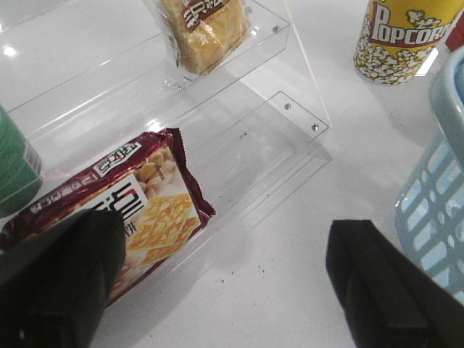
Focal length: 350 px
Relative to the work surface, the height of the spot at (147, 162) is 4.9 in.
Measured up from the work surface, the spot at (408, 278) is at 10.7 in.
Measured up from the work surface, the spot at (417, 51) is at 2.5 in.
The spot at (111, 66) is 0.0 in above the work surface.
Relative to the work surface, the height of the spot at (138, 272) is 1.3 in.
